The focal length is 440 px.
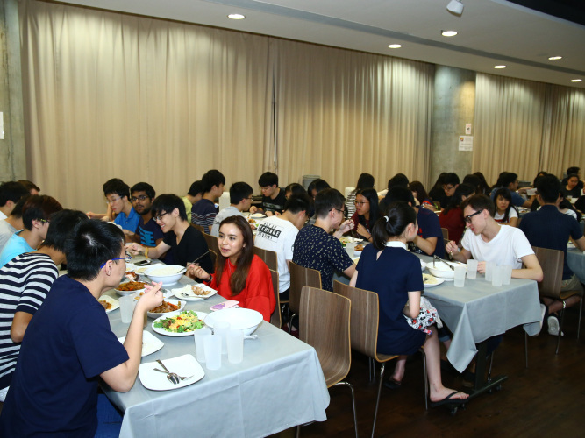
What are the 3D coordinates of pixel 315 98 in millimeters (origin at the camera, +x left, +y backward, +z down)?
(-419, -8077, -2219)

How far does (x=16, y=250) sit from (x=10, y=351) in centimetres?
66

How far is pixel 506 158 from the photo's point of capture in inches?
453

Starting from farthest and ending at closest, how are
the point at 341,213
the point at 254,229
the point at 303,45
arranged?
the point at 303,45 > the point at 254,229 > the point at 341,213

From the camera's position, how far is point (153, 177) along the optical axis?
6590 mm

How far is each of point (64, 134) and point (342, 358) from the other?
5.14 meters

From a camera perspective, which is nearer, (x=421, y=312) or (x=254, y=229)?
(x=421, y=312)

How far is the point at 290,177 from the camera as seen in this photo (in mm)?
7981

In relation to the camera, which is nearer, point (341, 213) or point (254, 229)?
point (341, 213)

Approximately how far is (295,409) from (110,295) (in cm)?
143

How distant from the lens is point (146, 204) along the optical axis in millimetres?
4465

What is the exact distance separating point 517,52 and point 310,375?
7624mm

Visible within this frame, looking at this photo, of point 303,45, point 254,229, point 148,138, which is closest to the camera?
point 254,229

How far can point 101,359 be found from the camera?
1481 mm

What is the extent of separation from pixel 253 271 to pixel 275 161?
532 centimetres

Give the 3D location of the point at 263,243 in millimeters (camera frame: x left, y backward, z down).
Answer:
(251, -3792, 209)

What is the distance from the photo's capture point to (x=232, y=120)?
723 cm

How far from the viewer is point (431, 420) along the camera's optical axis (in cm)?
275

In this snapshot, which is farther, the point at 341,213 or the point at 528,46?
the point at 528,46

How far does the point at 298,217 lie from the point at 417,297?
1473mm

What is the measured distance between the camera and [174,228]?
339cm

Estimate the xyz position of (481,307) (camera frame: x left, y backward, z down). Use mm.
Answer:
(-1146, -2683, 536)

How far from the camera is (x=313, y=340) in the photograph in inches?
100
